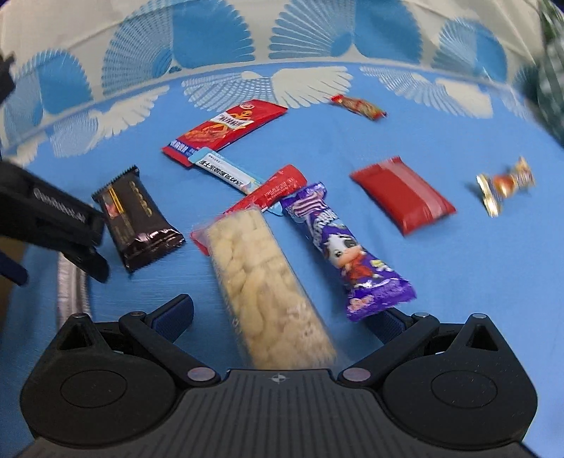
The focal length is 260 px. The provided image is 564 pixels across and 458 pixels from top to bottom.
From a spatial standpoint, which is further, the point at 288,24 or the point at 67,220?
the point at 288,24

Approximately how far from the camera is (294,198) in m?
0.200

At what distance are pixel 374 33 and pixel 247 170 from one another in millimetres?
356

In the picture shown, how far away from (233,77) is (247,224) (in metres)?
0.322

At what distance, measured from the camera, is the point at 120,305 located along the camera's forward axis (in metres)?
0.158

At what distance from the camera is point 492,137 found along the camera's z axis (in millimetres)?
263

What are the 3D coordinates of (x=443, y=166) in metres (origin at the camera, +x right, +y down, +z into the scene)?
(0.166, -0.070, 0.224)

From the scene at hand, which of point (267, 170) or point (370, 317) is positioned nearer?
point (370, 317)

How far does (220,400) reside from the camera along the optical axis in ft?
0.156

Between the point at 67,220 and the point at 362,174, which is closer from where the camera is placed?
the point at 67,220

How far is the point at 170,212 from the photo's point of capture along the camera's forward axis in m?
0.208

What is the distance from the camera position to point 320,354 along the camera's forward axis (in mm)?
114

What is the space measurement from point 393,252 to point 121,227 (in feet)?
0.672

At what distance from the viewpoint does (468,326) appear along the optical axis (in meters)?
0.071

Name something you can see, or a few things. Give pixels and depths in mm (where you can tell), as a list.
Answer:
- whole purple milk candy pack (345, 250): 152 mm
- green checked fabric (550, 70)
- clear puffed-snack bag (268, 282)
- white-and-blue stick (226, 173): 225 mm
- flat red packet (402, 194): 194 mm
- thin red stick (275, 187): 212 mm

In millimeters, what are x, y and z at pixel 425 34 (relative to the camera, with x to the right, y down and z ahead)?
(261, -361, 314)

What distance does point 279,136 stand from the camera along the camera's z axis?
0.265 metres

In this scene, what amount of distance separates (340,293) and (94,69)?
0.514 m
